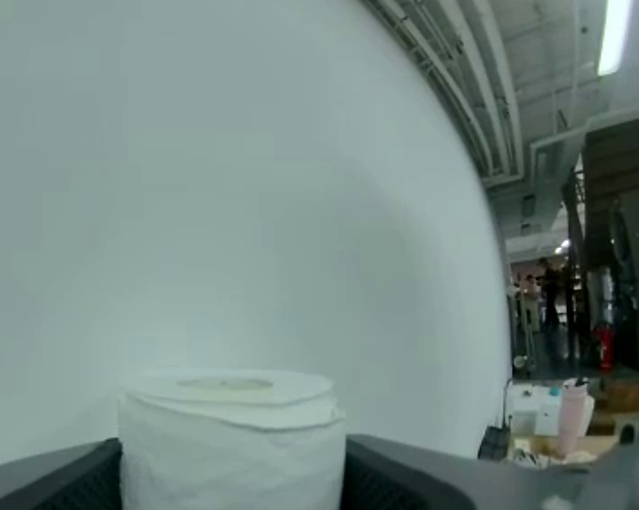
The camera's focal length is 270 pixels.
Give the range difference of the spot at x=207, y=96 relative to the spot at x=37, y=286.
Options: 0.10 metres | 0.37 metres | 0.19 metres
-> 0.10 metres
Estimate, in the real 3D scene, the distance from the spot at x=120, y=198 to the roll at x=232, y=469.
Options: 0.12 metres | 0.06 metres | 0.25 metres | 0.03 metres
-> 0.12 metres
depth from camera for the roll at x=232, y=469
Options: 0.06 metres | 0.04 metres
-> 0.06 metres
